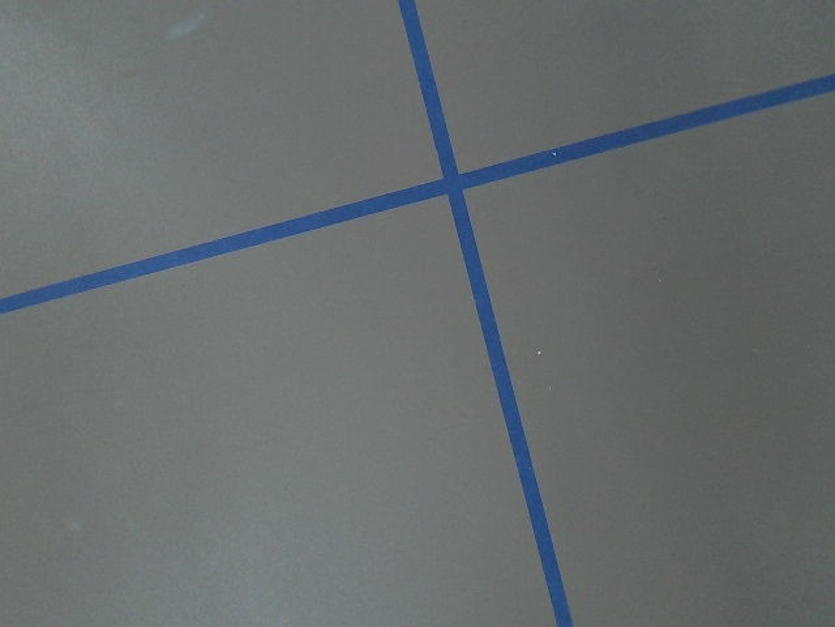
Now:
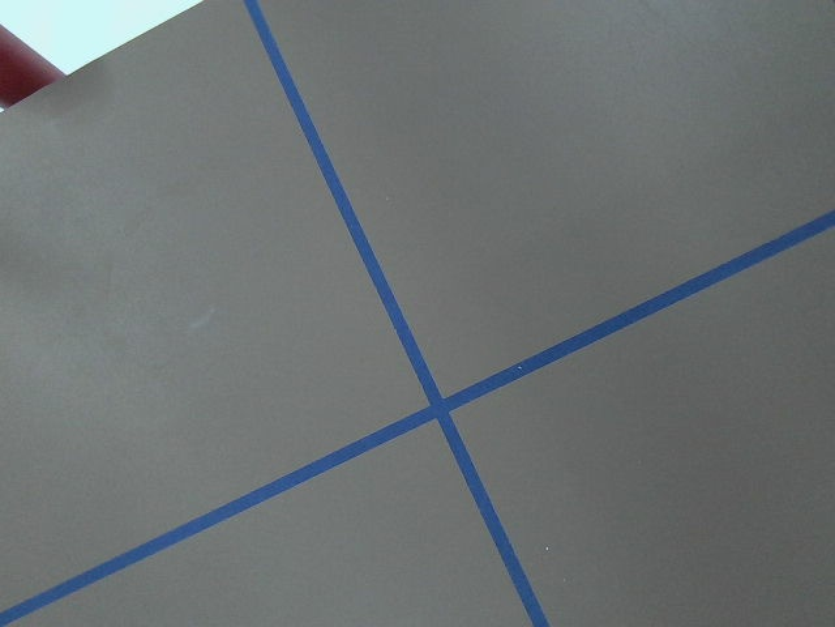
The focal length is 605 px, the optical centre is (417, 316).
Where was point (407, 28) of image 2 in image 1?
out of view
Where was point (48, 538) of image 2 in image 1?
out of view
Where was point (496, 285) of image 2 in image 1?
[548, 51]
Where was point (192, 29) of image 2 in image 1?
out of view
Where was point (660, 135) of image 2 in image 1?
out of view
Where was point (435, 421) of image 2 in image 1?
[445, 196]
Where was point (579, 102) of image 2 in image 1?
out of view
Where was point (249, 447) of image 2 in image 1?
[227, 188]
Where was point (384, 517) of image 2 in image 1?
[369, 292]
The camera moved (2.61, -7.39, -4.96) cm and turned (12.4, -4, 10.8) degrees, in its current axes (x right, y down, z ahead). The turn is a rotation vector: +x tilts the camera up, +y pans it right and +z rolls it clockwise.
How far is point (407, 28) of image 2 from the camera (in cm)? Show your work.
Same point in image 1: out of view, so can't triangulate
Depth: about 49.3 cm
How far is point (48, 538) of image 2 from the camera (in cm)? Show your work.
Same point in image 1: out of view, so can't triangulate
Depth: about 47.7 cm
